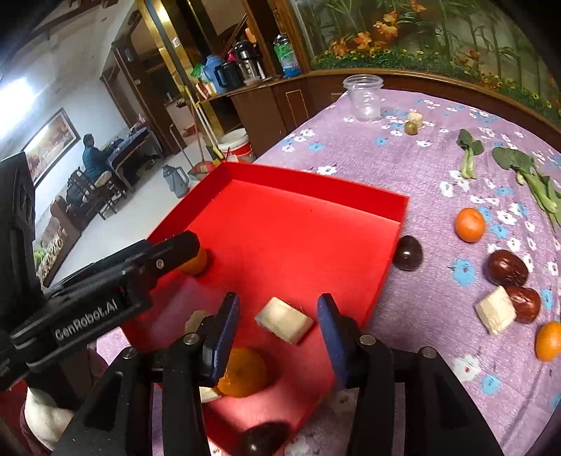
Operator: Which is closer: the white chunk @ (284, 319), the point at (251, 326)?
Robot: The white chunk @ (284, 319).
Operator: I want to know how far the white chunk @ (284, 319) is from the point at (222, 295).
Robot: ~2.9 inches.
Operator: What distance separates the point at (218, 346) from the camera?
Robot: ~2.8 inches.
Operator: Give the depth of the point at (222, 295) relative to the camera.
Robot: ~7.3 inches.
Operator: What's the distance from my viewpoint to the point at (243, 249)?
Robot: ~8.3 inches.
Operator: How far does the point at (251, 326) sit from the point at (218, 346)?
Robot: ~3.7 inches.
